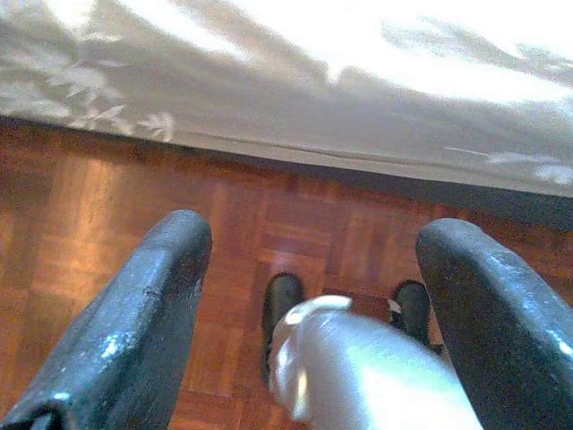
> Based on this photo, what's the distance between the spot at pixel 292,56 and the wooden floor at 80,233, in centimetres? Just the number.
55.6
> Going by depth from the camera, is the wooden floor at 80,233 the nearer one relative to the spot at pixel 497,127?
No.
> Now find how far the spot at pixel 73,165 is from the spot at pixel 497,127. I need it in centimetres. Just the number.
64.7
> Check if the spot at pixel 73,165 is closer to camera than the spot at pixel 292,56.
No.
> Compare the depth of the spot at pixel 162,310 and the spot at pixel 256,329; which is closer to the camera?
spot at pixel 162,310
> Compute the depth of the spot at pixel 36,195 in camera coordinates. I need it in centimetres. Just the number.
63.1
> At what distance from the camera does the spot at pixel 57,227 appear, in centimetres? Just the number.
63.3
